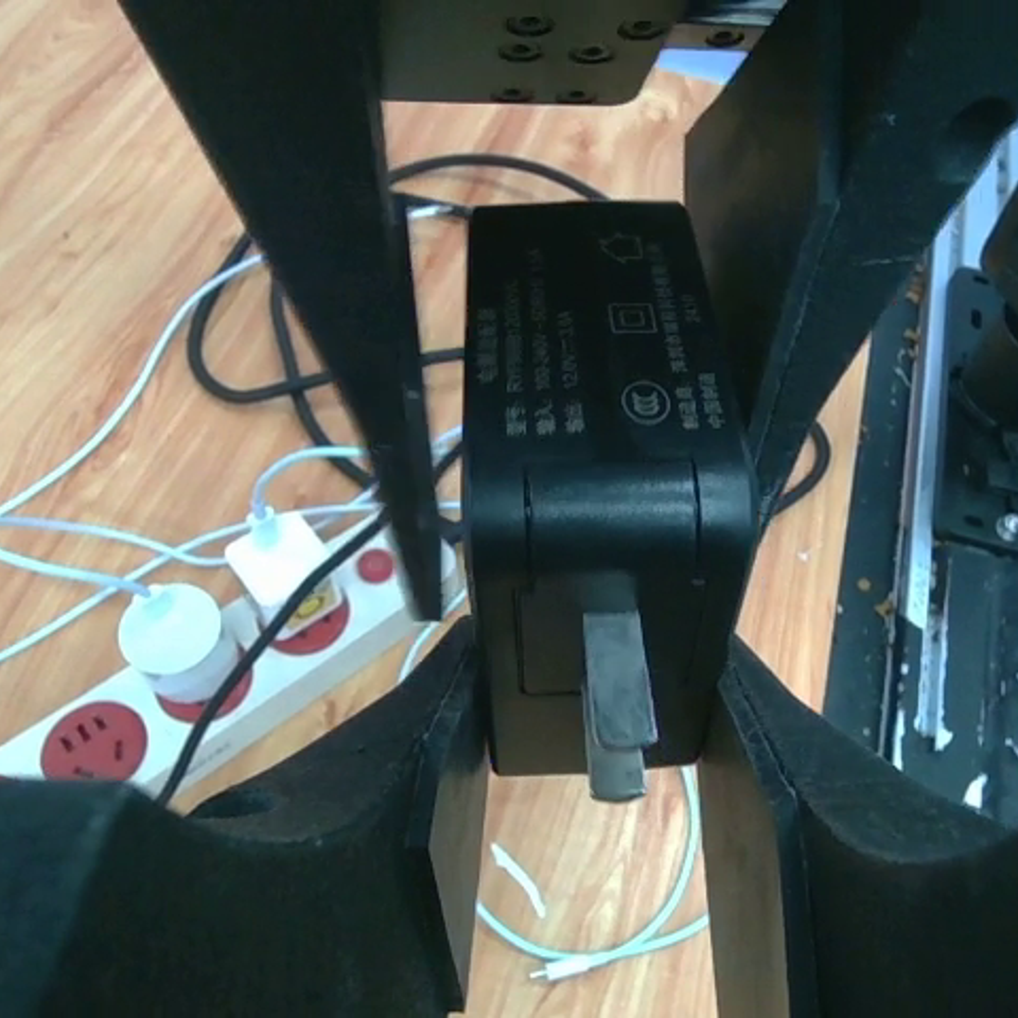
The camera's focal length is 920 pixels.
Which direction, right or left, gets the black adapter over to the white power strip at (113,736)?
Left
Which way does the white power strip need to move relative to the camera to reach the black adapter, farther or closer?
Closer
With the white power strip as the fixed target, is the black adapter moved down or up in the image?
Down
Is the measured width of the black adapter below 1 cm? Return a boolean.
False
